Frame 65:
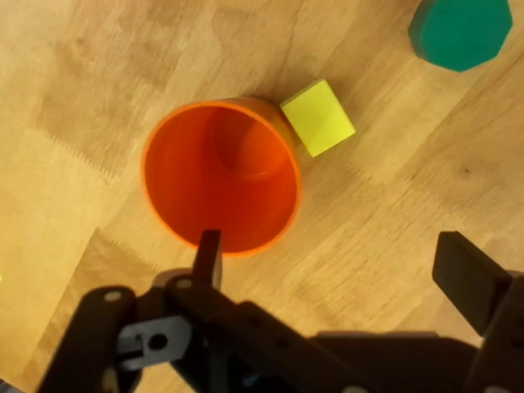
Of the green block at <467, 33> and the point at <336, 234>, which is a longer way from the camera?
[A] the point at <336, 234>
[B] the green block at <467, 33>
A
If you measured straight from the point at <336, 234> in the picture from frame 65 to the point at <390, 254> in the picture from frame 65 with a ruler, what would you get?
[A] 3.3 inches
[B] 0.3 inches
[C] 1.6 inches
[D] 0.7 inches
C
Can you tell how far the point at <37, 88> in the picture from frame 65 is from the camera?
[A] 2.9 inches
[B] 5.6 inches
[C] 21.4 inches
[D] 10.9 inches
D
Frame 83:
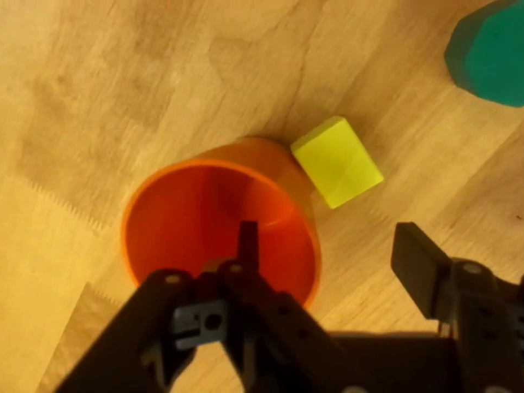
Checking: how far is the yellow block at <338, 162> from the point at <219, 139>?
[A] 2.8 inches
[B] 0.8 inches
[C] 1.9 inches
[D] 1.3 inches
A
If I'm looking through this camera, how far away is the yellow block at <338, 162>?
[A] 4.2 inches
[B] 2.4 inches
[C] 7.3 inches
C
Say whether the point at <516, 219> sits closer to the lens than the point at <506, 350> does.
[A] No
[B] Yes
A
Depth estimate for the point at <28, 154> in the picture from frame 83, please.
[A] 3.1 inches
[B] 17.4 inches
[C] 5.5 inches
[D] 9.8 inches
D
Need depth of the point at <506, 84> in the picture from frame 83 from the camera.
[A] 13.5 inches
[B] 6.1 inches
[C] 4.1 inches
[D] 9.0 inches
B
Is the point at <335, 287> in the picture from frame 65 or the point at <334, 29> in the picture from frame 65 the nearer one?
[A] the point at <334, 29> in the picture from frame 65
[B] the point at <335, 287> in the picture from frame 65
A
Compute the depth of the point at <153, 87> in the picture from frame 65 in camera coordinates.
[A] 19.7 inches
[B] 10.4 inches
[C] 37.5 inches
B
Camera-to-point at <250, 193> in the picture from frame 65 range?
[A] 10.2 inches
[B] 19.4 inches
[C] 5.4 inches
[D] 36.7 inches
A
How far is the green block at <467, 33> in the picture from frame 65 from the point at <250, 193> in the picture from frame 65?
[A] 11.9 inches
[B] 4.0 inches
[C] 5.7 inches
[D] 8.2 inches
C
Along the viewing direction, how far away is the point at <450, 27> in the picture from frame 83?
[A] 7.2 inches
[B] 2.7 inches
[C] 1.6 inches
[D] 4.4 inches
A
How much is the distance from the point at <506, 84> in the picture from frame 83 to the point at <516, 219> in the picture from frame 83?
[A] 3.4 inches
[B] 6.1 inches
A
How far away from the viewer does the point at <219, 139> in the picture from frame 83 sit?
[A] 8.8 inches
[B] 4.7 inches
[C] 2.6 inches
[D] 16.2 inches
A
